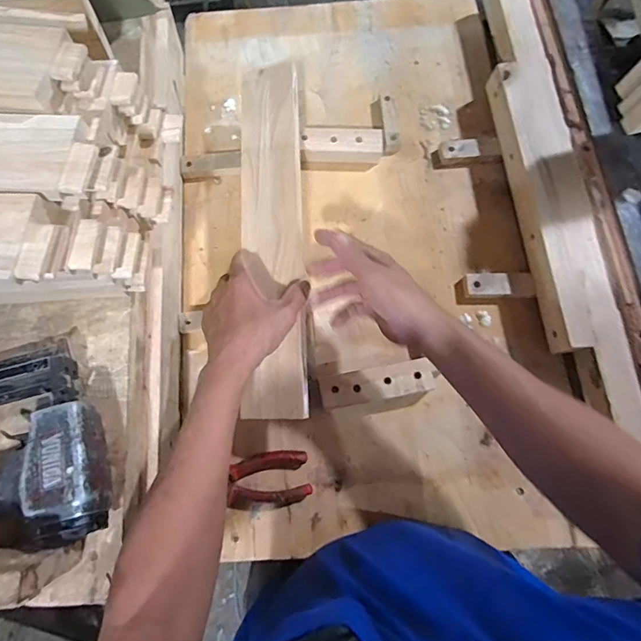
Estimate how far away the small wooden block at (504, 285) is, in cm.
60.8
